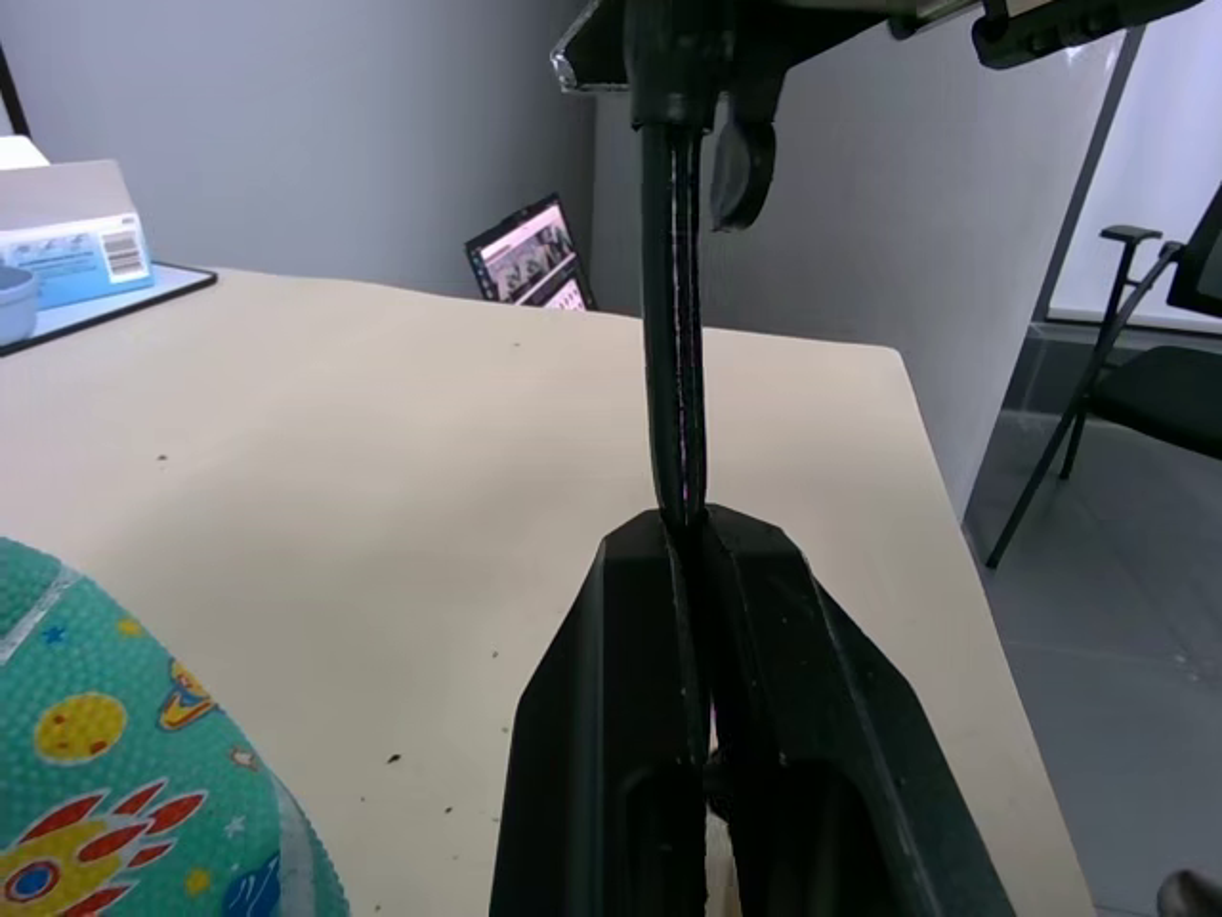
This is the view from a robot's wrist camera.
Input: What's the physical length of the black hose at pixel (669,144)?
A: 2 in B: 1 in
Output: A: 2 in
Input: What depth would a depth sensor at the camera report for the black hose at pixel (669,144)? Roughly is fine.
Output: 4 in
